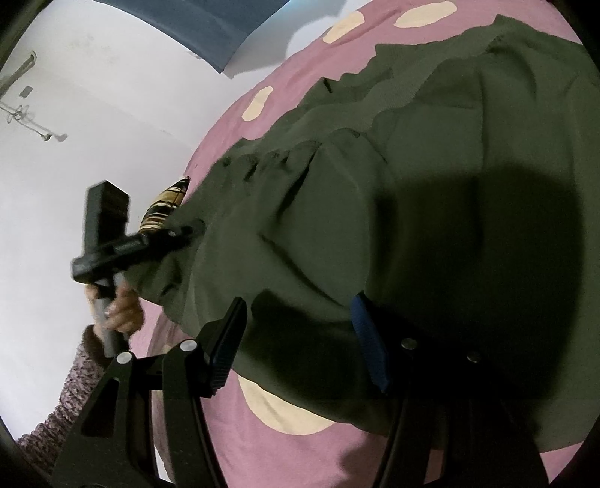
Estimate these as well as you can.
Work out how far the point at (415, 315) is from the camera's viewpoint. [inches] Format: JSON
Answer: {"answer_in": 3}
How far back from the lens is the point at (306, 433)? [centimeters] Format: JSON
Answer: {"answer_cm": 11}
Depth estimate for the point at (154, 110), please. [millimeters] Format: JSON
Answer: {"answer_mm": 854}
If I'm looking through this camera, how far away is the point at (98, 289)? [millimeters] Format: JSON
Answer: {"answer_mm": 192}
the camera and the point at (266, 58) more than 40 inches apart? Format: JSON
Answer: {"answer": false}
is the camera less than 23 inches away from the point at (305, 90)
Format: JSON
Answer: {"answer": true}
